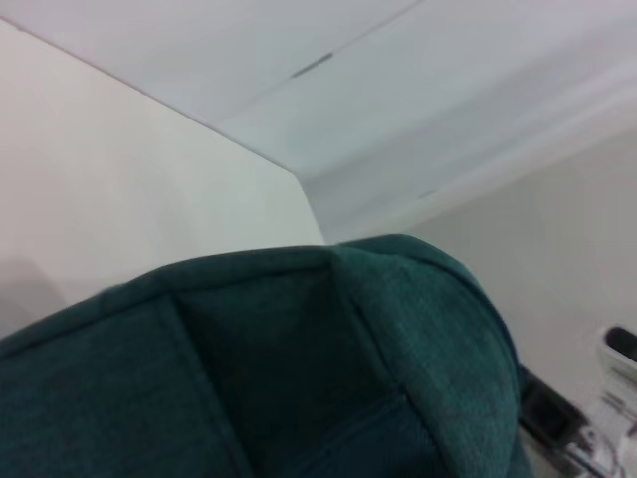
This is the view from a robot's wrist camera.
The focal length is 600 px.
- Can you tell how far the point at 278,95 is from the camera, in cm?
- 58.8 centimetres
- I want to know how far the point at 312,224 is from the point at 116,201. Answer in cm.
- 43.1 centimetres
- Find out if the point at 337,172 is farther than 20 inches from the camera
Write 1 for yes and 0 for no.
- 1
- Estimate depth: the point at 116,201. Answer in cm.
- 40.9 centimetres
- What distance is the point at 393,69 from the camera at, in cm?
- 62.4 centimetres
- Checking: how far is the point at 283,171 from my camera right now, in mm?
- 785 millimetres
